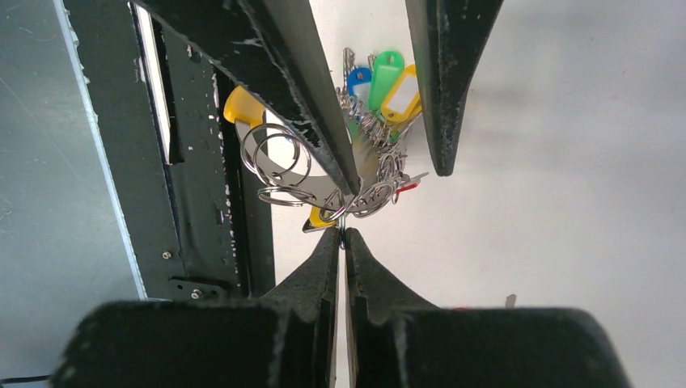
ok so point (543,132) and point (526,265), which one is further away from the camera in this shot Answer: Point (526,265).
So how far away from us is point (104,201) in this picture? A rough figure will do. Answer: 35 centimetres.
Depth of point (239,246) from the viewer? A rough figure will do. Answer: 36 centimetres.
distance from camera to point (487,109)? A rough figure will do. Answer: 26 centimetres.
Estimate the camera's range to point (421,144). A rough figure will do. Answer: 28 centimetres.
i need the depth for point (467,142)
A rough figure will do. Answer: 27 centimetres.
